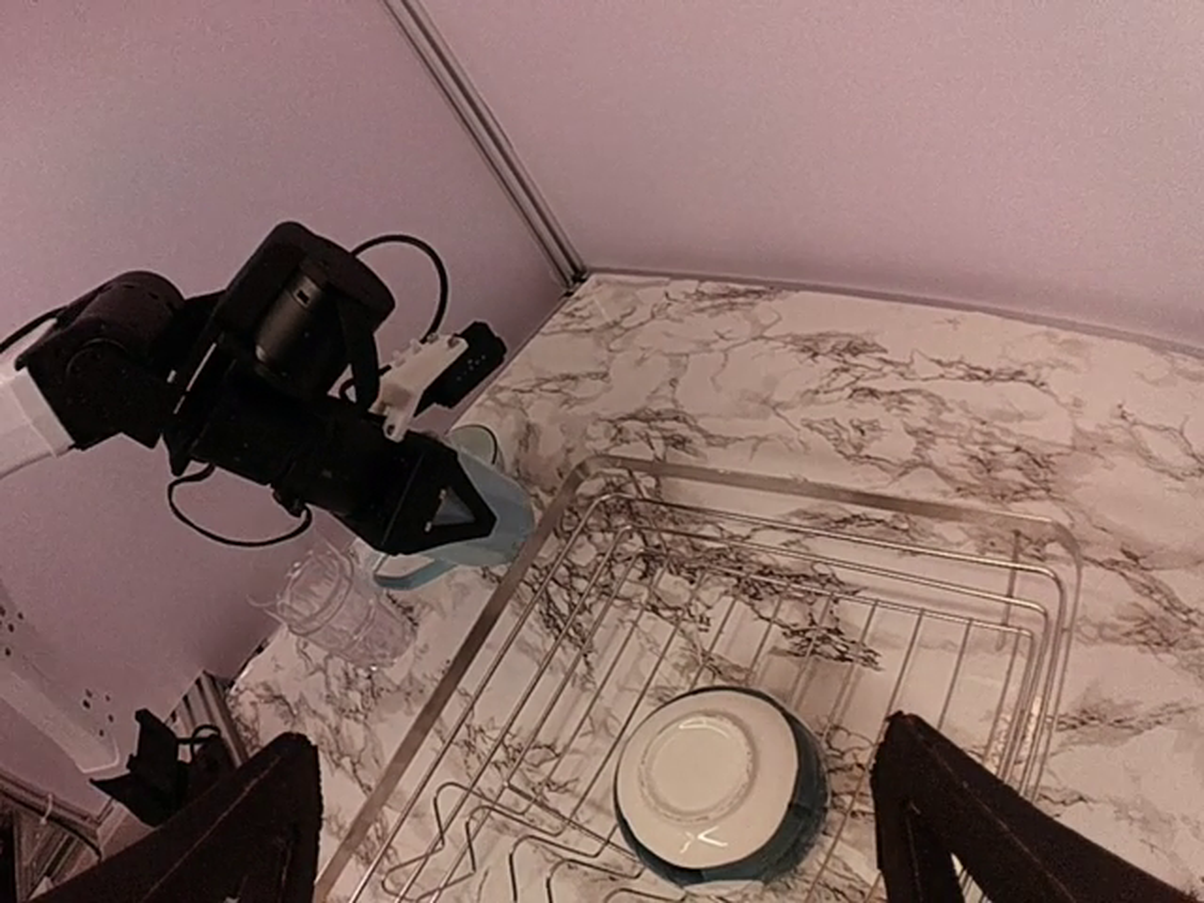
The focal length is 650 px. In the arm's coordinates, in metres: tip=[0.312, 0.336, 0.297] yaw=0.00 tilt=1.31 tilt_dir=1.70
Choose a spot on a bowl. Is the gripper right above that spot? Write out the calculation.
Bowl: at (721, 781)
Where the gripper would land: (832, 899)
Error right in the picture: about -0.031 m
Error up in the picture: about 0.057 m
Picture right, in the arm's axes = (cos(yaw), sin(yaw)) = (cos(0.00), sin(0.00)) = (1.000, 0.000)
Picture up, in the arm's axes = (-sin(yaw), cos(yaw)) = (0.000, 1.000)
Move = error right * picture right + error up * picture up = -0.031 * (1.000, 0.000) + 0.057 * (0.000, 1.000) = (-0.031, 0.057) m
New position = tip + move = (0.312, 0.336) + (-0.031, 0.057) = (0.281, 0.393) m
Distance to move = sqrt((-0.031)^2 + 0.057^2) = 0.065 m
Lined up (within 0.02 m)? 0.065 >= 0.02, so no
